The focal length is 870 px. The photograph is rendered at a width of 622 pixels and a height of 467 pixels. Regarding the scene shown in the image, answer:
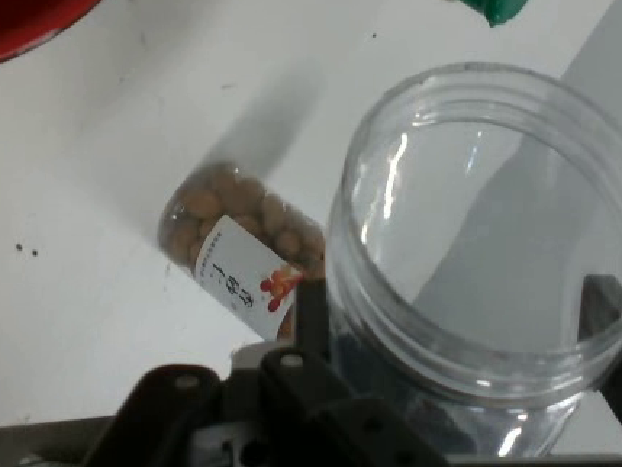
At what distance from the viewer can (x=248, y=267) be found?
1.403 feet

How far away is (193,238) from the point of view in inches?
17.48

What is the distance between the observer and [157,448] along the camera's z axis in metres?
0.121

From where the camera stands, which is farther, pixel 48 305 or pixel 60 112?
pixel 48 305

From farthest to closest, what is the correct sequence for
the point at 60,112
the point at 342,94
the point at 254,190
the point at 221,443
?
1. the point at 342,94
2. the point at 254,190
3. the point at 60,112
4. the point at 221,443

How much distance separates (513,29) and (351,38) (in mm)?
222

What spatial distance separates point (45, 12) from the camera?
9.79 inches

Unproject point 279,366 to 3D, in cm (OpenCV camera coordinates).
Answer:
(-0.5, 2.1, 13.9)

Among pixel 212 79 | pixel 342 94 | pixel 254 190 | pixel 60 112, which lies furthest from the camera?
pixel 342 94

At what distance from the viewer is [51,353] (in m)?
0.449

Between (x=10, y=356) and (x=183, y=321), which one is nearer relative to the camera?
(x=10, y=356)

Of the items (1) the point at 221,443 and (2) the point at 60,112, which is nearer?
(1) the point at 221,443

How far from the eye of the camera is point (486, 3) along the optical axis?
377mm

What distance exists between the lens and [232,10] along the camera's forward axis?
15.89 inches

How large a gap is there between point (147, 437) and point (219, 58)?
31.4 centimetres

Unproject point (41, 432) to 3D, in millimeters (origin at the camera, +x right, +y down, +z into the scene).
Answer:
(-442, 327, 1468)

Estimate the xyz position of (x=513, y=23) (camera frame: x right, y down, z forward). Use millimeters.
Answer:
(154, -159, 661)

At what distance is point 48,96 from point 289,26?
142mm

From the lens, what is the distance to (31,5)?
248mm

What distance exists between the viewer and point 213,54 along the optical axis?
0.410 metres

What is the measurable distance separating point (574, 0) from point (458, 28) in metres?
0.191

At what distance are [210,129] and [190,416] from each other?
32.4 cm

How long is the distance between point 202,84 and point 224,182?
0.059 metres
